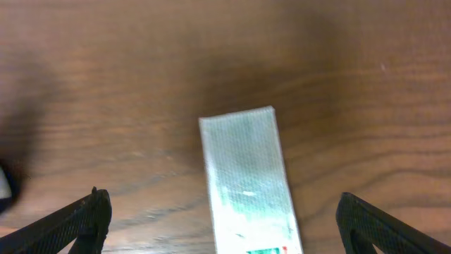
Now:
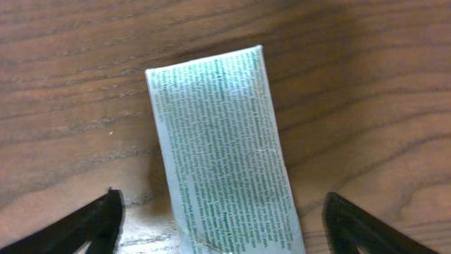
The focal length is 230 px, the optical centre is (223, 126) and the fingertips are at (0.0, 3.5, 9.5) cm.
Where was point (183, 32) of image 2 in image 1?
[220, 93]
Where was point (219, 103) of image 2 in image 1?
[244, 142]
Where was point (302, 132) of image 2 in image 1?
[301, 163]
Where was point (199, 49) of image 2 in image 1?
[231, 104]
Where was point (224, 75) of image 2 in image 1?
[248, 124]
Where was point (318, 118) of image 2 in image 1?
[312, 154]
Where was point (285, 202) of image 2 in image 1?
[286, 206]
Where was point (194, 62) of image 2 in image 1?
[230, 115]
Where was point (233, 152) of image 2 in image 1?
[253, 173]
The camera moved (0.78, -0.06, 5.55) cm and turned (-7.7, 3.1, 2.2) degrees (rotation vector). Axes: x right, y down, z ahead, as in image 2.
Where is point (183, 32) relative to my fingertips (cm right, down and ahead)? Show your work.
In image 1: (220, 93)
Lens distortion: small
Corrected for the turn = (220, 93) rotated by (7.7, -3.1, -2.2) degrees = (205, 61)
Disparity in y = 61 - 32 = 29 px
Pixels from centre = 61 - 126 = -65 px
Depth = (focal length * move down - pixels from centre * move ahead) / disparity = (230 * (-0.06) - (-65) * 5.55) / 29 = (-13.8 - (-360.75)) / 29 = 346.95 / 29 = 12.0 cm
Right of the camera = (x - centre x) * depth / focal length = (183 - 223) * 12.0 / 230 = -2.1 cm
Down from the camera = (y - centre y) * depth / focal length = (32 - 126) * 12.0 / 230 = -4.9 cm
From the fingertips = (right, down, depth) - fingertips = (-2.1, -4.9, 12.0) - (0.0, 3.5, 9.5) = (-2.1, -8.4, 2.5) cm
If I closed now, would that point be between the fingertips? no
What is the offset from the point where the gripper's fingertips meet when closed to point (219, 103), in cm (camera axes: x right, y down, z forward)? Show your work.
In image 1: (244, 142)
Lens distortion: small, but the point shifts too little to triangulate reliably
Depth: about 11.7 cm
Right of the camera = (x - centre x) * depth / focal length = (219 - 223) * 11.7 / 230 = -0.2 cm
Down from the camera = (y - centre y) * depth / focal length = (103 - 126) * 11.7 / 230 = -1.2 cm
From the fingertips = (right, down, depth) - fingertips = (-0.2, -1.2, 11.7) - (0.0, 3.5, 9.5) = (-0.2, -4.7, 2.2) cm
If I closed now, would that point be between the fingertips? no
